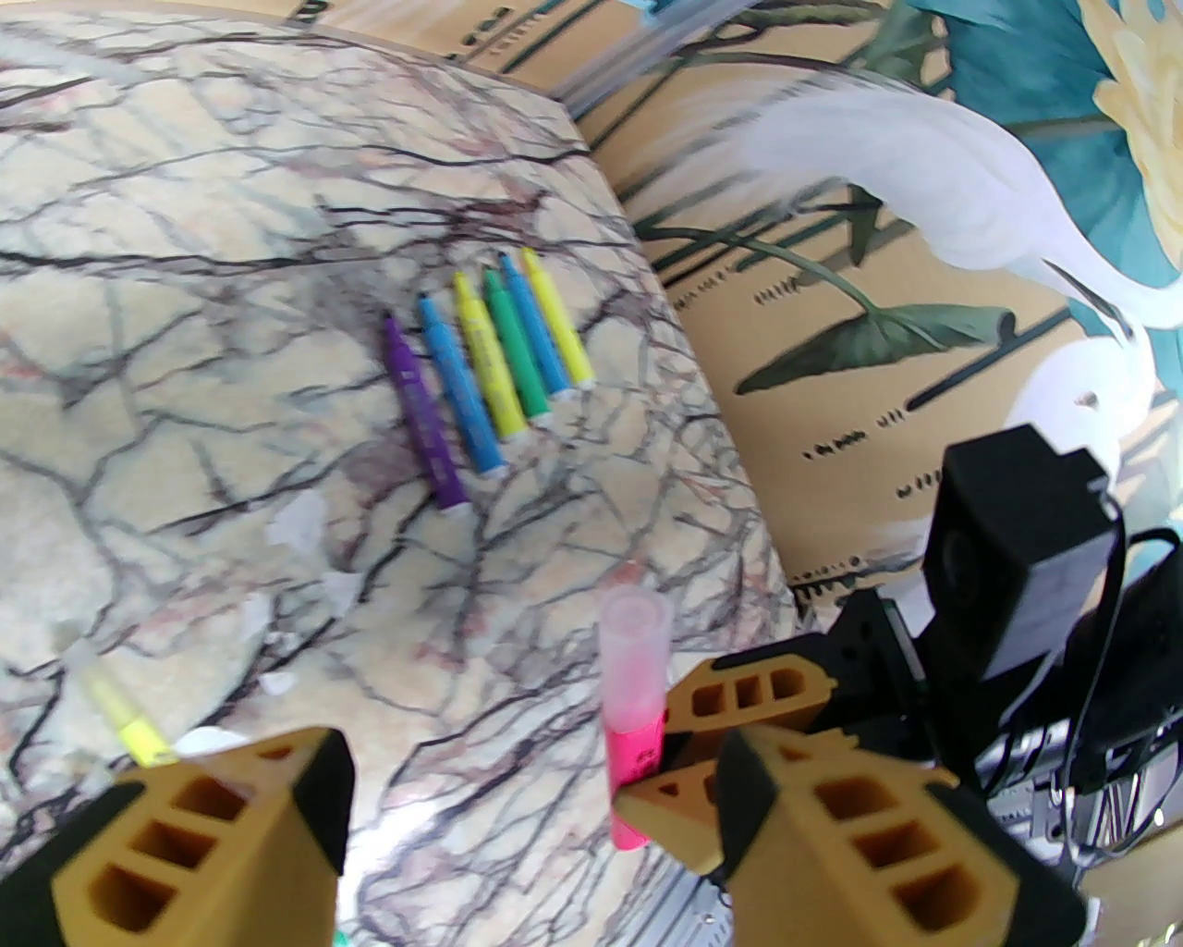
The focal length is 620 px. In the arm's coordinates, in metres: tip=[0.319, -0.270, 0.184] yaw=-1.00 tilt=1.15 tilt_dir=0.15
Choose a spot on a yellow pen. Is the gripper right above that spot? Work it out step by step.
Yellow pen: at (552, 307)
Where the gripper would land: (209, 731)
Gap right in the picture ≈ 0.185 m
Gap up in the picture ≈ 0.312 m
Picture right, in the arm's axes = (cos(yaw), sin(yaw)) = (cos(-1.00), sin(-1.00)) = (0.540, -0.841)
Picture up, in the arm's axes = (-sin(yaw), cos(yaw)) = (0.841, 0.540)
Move = gap right × picture right + gap up × picture up = 0.185 × (0.540, -0.841) + 0.312 × (0.841, 0.540) = (0.362, 0.013) m
Goal = tip + move = (0.319, -0.270) + (0.362, 0.013) = (0.681, -0.257) m
Length of the move = √(0.362² + 0.013²) = 0.362 m
Lined up (within 0.02 m)? 0.362 ≥ 0.02, so no
